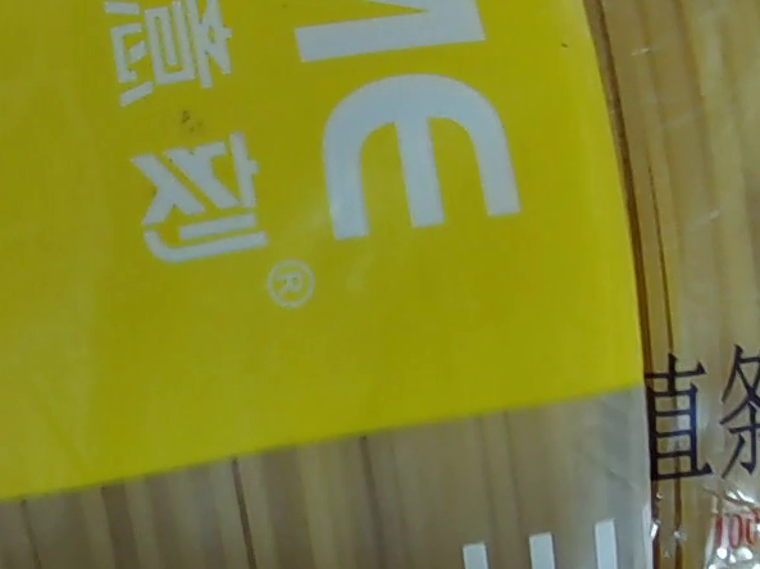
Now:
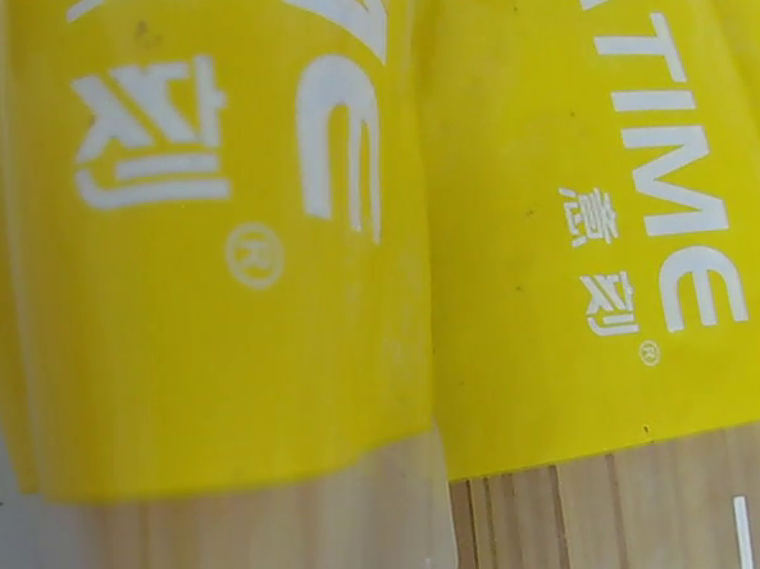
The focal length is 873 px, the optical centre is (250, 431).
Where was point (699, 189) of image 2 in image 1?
out of view
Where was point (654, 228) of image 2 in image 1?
out of view
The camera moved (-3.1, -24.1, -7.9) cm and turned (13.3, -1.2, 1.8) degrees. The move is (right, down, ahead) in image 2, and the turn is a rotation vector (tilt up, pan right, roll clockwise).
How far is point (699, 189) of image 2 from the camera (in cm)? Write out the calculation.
Match in image 1: out of view, so can't triangulate
Estimated depth ~ 11.6 cm
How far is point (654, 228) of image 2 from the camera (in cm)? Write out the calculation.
Match in image 1: out of view, so can't triangulate
Estimated depth ~ 11.5 cm
